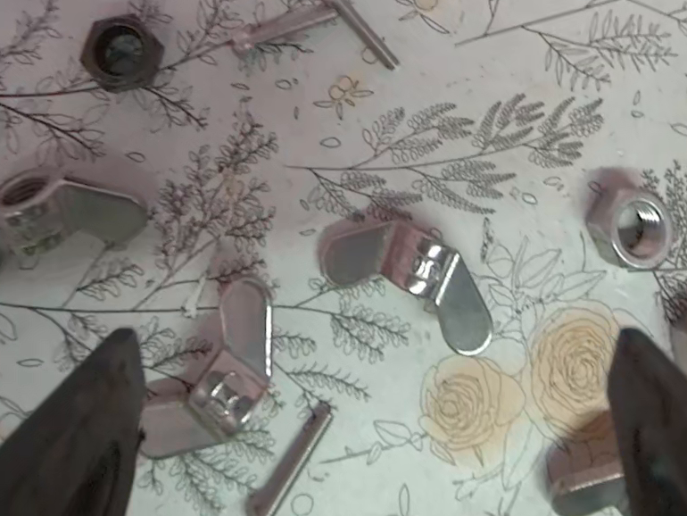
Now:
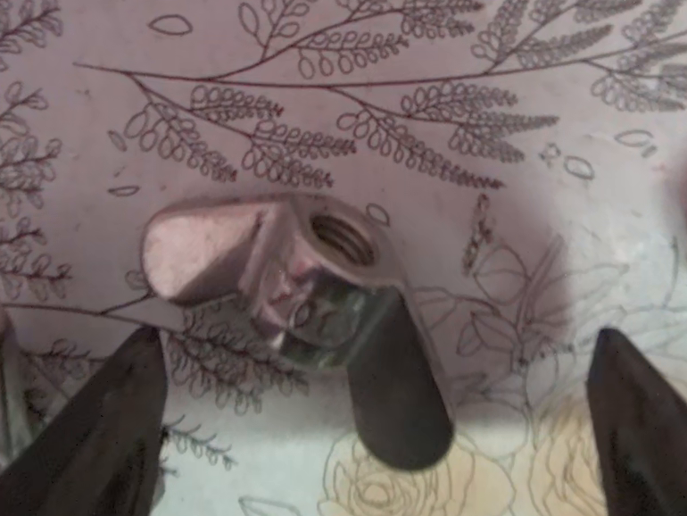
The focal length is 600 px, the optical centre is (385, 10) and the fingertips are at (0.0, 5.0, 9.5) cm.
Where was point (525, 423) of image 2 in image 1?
[524, 350]
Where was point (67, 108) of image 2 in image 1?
[279, 189]
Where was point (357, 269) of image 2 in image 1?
[440, 243]
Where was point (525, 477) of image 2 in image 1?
[529, 386]
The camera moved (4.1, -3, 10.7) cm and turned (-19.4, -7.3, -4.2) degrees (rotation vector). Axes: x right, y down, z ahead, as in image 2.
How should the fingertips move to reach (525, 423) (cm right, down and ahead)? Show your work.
Match in image 1: (524, 350)
Lens distortion: small
Without the rotation = (524, 350) rotated by (19.4, 7.3, 4.2) degrees = (569, 135)
Parallax in y = 135 - 423 = -288 px
Pixels from centre = 135 - 10 = 125 px
Depth = (focal length * move down - pixels from centre * move ahead) / parallax = (600 * (-3) - 125 * 10.7) / (-288) = (-1800 - 1337.5) / (-288) = -3137.5 / (-288) = 10.9 cm
Right of the camera ~ 2.5 cm
Down from the camera ~ 7.0 cm
From the fingertips = (right, down, depth) - fingertips = (2.5, 7.0, 10.9) - (0.0, 5.0, 9.5) = (2.5, 2.0, 1.4) cm
Between the fingers? no
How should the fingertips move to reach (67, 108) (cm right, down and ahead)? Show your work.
Match in image 1: (279, 189)
Lens distortion: small
Without the rotation = (279, 189) rotated by (19.4, 7.3, 4.2) degrees = (355, -25)
Parallax in x = 355 - 67 = 288 px
Pixels from centre = 355 - 385 = -30 px
Depth = (focal length * move right - pixels from centre * move ahead) / parallax = (600 * 4.1 - (-30) * 10.7) / 288 = (2460 - (-321)) / 288 = 2781 / 288 = 9.7 cm
Right of the camera = (x - centre x) * depth / focal length = (67 - 385) * 9.7 / 600 = -5.1 cm
Down from the camera = (y - centre y) * depth / focal length = (108 - 10) * 9.7 / 600 = 1.6 cm
From the fingertips = (right, down, depth) - fingertips = (-5.1, 1.6, 9.7) - (0.0, 5.0, 9.5) = (-5.1, -3.4, 0.2) cm
Between the fingers? no
